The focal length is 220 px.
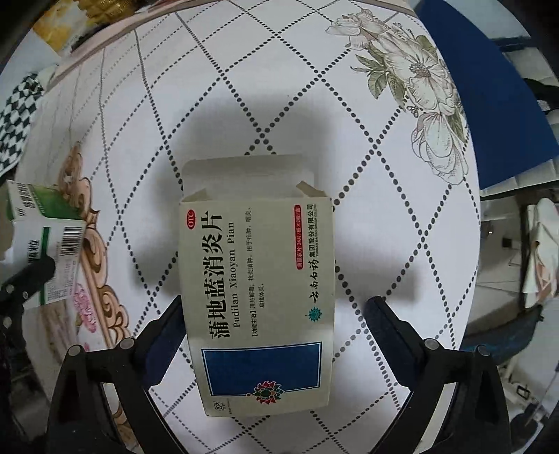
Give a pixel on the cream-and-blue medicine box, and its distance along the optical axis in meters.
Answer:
[258,290], 0.077 meters

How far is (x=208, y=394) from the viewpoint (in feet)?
0.24

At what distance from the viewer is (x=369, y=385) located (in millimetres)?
128

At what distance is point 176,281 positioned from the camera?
138mm

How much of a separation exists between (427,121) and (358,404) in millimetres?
240

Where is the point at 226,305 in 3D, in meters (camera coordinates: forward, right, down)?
(0.075, -0.019, 0.025)

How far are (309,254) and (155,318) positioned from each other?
0.13m

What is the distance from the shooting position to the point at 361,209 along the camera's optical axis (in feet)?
0.43

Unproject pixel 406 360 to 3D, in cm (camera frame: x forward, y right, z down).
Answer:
(6.3, 5.0, 4.8)

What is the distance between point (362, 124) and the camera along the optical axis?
0.425ft

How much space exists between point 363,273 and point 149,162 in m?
0.18

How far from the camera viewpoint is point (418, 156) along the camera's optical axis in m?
0.13

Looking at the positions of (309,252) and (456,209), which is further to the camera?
(456,209)

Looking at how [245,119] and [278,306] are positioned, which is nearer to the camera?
[278,306]

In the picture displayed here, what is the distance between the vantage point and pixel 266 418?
0.13 meters

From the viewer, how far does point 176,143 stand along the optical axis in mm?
139

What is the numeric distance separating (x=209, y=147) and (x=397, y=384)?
0.24m
